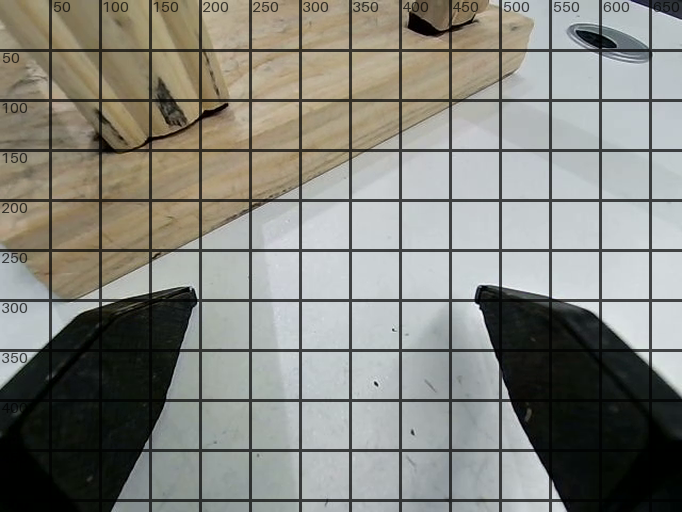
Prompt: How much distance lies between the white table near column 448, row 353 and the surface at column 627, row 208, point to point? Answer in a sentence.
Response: The surface at column 627, row 208 lies at a distance from the white table near column 448, row 353 of about 10.5 cm.

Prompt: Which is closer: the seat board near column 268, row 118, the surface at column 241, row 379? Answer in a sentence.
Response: Comparing the seat board near column 268, row 118 and the surface at column 241, row 379, the smaller distance from the camera belongs to the surface at column 241, row 379.

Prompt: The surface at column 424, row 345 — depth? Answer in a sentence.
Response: Along the camera's viewing axis, the surface at column 424, row 345 is 9.7 cm out.

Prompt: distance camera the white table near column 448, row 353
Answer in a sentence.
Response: The distance from the camera to the white table near column 448, row 353 comes out to 9.6 cm.

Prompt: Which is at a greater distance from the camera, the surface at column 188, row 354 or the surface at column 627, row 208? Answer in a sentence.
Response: Seen from the camera, of the surface at column 188, row 354 and the surface at column 627, row 208 the further one is the surface at column 627, row 208.

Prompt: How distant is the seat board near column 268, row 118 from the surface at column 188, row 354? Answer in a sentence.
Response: The seat board near column 268, row 118 lies at a distance from the surface at column 188, row 354 of about 8.0 cm.

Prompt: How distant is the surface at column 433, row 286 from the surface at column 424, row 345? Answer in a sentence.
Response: The vector from the surface at column 424, row 345 to the surface at column 433, row 286 has a length of 2.1 cm.

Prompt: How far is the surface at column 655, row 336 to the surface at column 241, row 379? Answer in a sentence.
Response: A string stretched from the surface at column 655, row 336 to the surface at column 241, row 379 would measure 12.7 cm.

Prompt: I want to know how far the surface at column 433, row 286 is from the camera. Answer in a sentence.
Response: The estimated depth of the surface at column 433, row 286 from the camera is 10.9 cm.

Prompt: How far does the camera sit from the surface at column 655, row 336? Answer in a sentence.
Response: From where the picture was taken, the surface at column 655, row 336 is about 10.0 cm away.

